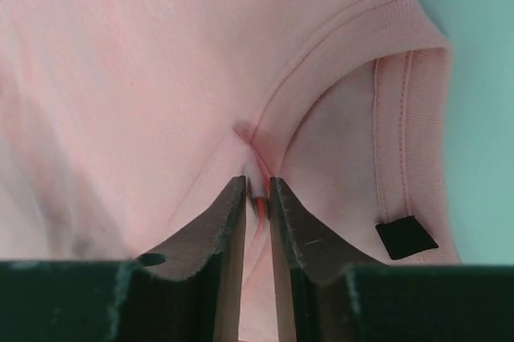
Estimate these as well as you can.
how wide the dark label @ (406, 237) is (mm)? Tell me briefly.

The true width of the dark label @ (406, 237) is 17 mm.

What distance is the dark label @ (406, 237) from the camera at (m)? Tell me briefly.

The z-distance from the camera to the dark label @ (406, 237) is 0.140 m.

